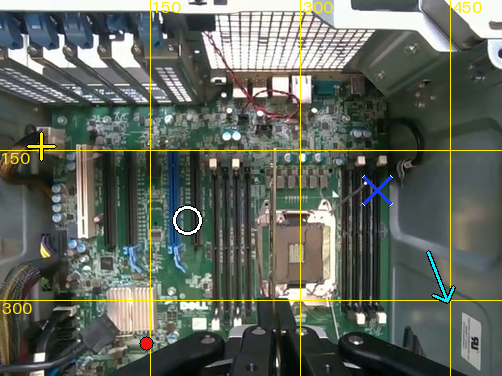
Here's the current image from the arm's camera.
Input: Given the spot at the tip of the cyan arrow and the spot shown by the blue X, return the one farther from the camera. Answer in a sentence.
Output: Measured from the camera, the farther of the spot at the tip of the cyan arrow and the spot shown by the blue X is the spot shown by the blue X.
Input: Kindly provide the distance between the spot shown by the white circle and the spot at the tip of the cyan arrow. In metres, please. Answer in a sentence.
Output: The estimated distance from the spot at the tip of the cyan arrow to the spot shown by the white circle is 0.223m.
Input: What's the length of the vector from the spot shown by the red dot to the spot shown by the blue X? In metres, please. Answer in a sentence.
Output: The spot shown by the blue X lies at a distance from the spot shown by the red dot of about 0.268m.
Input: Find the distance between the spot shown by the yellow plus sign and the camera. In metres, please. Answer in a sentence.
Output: The distance from the camera to the spot shown by the yellow plus sign comes out to 0.268m.
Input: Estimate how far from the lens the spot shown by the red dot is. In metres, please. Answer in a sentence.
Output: Relative to the camera, the spot shown by the red dot sits at a depth of 0.298m.
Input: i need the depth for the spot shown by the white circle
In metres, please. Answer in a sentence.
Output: The camera sees the spot shown by the white circle at a depth of 0.299m.
